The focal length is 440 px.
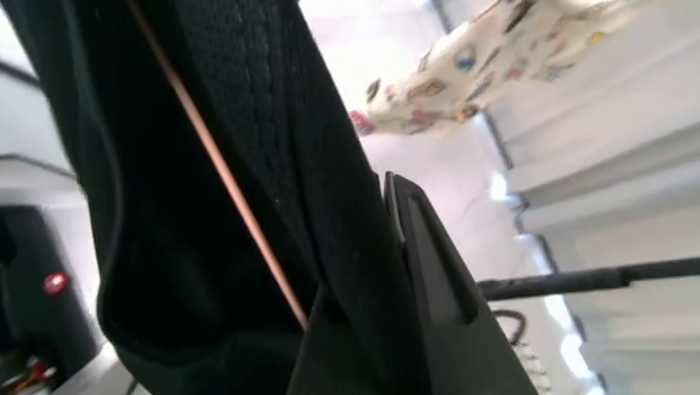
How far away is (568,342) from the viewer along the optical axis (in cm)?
145.5

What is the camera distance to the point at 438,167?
1.395 metres

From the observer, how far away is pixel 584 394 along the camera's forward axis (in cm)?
143.8

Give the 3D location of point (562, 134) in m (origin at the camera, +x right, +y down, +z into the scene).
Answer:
(0.608, -0.181, 1.240)

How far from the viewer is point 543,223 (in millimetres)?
1375

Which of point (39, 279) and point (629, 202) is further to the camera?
point (629, 202)

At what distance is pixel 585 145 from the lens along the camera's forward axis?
45.99 inches

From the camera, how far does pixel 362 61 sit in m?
1.356

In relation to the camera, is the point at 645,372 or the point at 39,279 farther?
the point at 645,372

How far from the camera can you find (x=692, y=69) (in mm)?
931

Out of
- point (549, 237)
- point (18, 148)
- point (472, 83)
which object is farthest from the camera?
point (549, 237)

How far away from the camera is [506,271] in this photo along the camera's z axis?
141.5 centimetres

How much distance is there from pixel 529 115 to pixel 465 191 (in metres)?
0.300

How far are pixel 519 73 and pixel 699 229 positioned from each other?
756mm

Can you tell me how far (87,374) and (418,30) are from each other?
1.336 m

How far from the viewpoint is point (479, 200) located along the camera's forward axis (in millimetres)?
1432

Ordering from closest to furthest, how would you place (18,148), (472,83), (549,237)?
1. (472,83)
2. (18,148)
3. (549,237)

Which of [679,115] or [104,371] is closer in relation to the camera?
[104,371]

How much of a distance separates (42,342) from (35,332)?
0.069 ft

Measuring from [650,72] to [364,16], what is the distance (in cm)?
82.0

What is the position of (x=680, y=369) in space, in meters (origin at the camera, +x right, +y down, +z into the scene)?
(0.900, 0.470, 1.167)

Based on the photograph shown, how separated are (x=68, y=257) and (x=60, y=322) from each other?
9.9cm

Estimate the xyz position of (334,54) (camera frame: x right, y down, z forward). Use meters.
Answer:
(-0.048, -0.434, 1.319)
